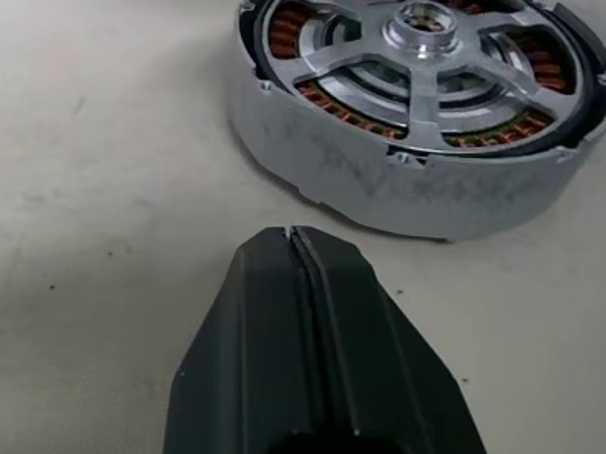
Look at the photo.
1. Quick one: depth of the spoked rotor at x=419, y=39, in centimeters?
Its depth is about 14.4 centimetres.
2. Quick one: depth of the motor housing at x=422, y=157, in centimeters?
Its depth is about 12.6 centimetres.
3. Quick one: depth of the point at x=303, y=16, in centimeters?
Its depth is about 15.5 centimetres.
4. Quick one: depth of the point at x=563, y=194, in centimeters?
Its depth is about 16.0 centimetres.
5. Quick one: depth of the point at x=355, y=226, in centimeters?
Its depth is about 14.3 centimetres.
6. Quick one: depth of the point at x=586, y=31, in centimeters?
Its depth is about 16.3 centimetres.
